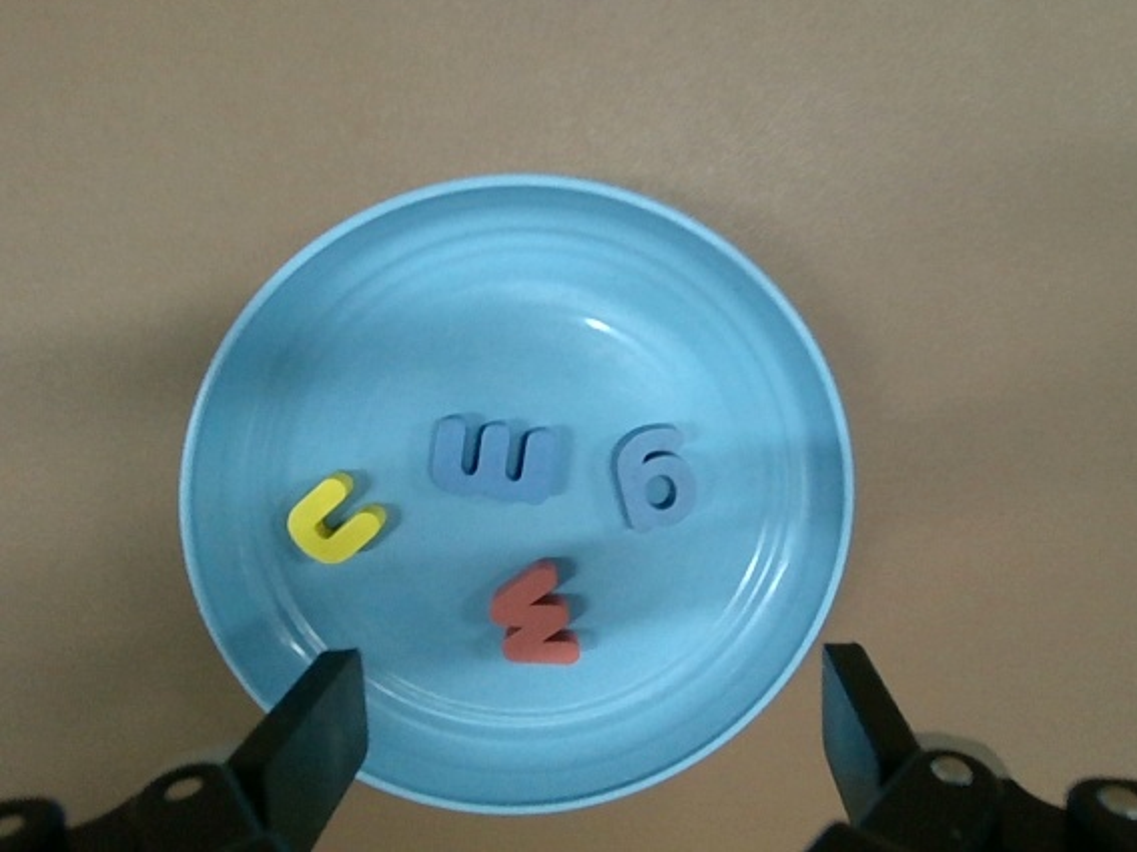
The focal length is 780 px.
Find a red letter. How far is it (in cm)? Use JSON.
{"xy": [538, 614], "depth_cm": 24.8}
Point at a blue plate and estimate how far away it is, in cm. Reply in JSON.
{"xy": [562, 291], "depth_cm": 23.9}
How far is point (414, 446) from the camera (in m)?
0.242
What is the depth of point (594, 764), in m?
0.251
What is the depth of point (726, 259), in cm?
22.3
